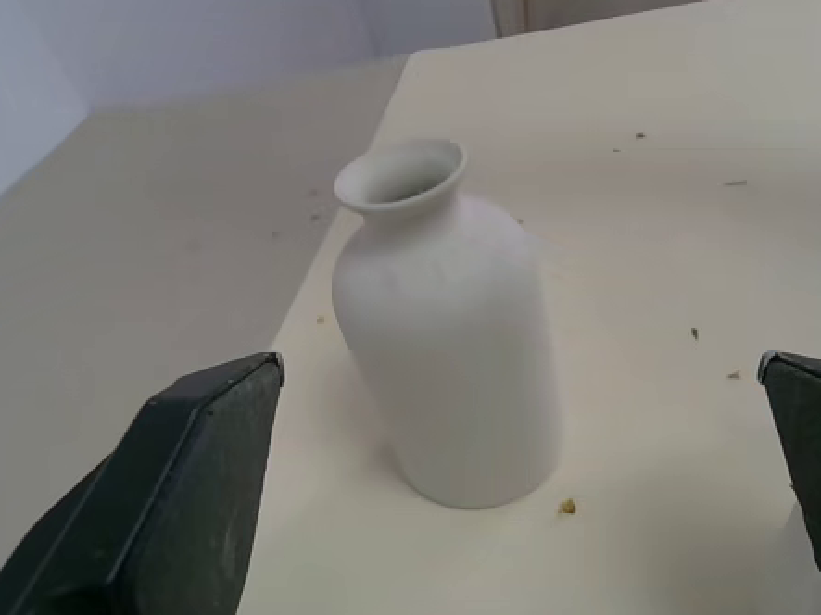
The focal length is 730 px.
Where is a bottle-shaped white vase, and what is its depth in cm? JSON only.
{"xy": [445, 339], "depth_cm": 24.7}
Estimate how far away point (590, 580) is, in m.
0.268
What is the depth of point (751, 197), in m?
0.427
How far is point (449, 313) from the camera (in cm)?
24.3
